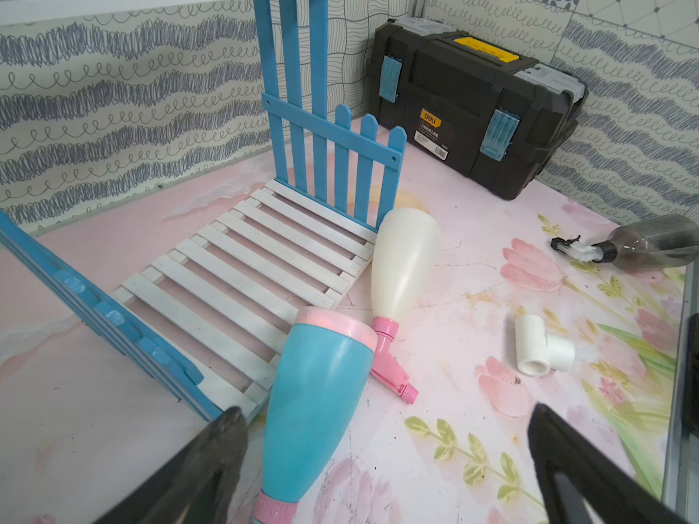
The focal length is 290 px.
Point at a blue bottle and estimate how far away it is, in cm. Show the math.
Location: (327, 353)
Endpoints: (269, 407), (344, 433)
Apparent span = √((344 - 269)² + (433 - 407)²) = 79 px
Real span ≈ 6.4 cm
Distance from the camera = focal length × real span / apparent span = 290 × 6.4 / 79 = 23.5 cm
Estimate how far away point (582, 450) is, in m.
0.073
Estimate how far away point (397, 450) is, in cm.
28.4
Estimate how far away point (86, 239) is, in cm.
38.1
